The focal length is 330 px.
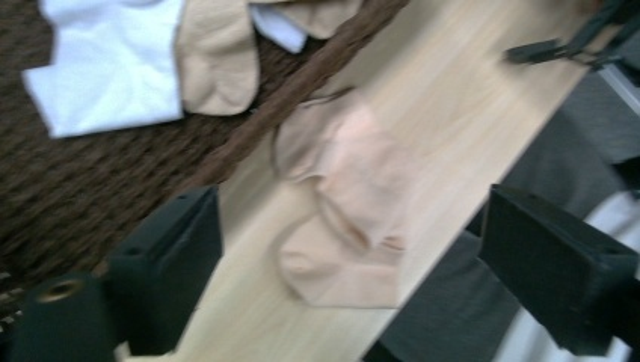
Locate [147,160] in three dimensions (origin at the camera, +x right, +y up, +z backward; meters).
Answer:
(-0.125, 0.015, -0.235)

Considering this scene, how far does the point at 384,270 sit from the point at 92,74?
0.260 m

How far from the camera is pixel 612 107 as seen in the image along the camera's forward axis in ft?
3.913

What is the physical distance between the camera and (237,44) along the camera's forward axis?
233 millimetres

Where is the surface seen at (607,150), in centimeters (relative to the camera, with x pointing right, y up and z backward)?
(104.7, 11.4, -118.5)

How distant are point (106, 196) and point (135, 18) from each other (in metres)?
0.125

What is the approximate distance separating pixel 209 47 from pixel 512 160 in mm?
278

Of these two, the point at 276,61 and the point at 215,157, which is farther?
the point at 276,61

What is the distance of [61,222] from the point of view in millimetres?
222

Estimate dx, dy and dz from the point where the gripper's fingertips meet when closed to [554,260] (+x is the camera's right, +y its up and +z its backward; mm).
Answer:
(40, -9, 45)

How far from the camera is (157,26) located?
0.712ft

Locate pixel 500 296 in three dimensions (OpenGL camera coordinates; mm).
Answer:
(209, -134, -378)

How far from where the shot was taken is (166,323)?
0.067 metres

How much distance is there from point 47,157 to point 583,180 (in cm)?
54.9

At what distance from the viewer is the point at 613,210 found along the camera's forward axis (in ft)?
1.328

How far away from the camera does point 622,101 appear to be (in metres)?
1.204

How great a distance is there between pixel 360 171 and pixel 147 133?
0.539 ft

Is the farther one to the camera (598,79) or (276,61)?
(598,79)

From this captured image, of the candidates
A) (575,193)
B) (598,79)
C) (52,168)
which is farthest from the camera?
(598,79)

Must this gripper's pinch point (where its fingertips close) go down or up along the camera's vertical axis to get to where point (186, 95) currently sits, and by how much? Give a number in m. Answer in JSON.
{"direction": "up", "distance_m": 0.068}

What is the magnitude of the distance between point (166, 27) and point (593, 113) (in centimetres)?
145.6

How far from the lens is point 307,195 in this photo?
264 millimetres

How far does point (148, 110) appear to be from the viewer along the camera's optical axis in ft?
0.733

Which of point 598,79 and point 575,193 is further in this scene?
point 598,79

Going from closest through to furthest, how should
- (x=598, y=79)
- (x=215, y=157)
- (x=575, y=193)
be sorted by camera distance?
1. (x=215, y=157)
2. (x=575, y=193)
3. (x=598, y=79)

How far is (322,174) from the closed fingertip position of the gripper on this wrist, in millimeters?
154

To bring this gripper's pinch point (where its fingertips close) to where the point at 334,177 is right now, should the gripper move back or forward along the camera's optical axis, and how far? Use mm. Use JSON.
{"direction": "forward", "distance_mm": 155}
